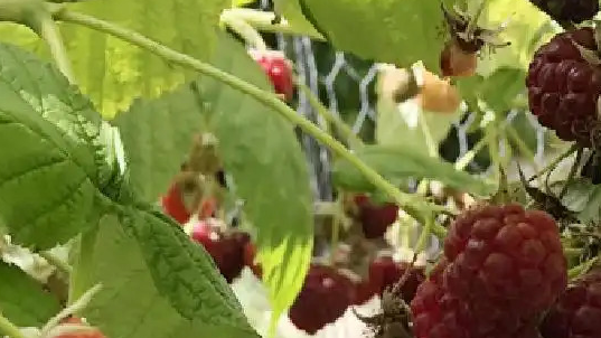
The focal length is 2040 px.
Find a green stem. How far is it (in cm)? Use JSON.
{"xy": [264, 99], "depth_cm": 26.9}
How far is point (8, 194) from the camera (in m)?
0.239
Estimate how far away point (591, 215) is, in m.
0.292
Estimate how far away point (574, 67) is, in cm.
29.2
